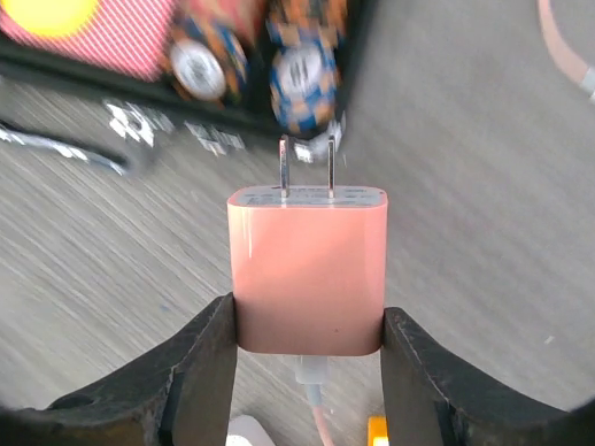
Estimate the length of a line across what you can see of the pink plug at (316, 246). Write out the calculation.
Real span: about 4.0 cm
Edge pixels: (230, 243), (384, 249)
Apparent span = sqrt((384 - 230)^2 + (249 - 243)^2) = 154 px
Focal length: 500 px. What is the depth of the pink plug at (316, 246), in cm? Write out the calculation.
Distance from the camera = focal length * real span / apparent span = 500 * 4.0 / 154 = 13.0 cm
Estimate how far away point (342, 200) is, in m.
0.132
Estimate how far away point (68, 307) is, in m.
0.288
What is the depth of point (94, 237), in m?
0.287
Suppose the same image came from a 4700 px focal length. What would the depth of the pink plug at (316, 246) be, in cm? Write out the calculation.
Distance from the camera = focal length * real span / apparent span = 4700 * 4.0 / 154 = 122.1 cm
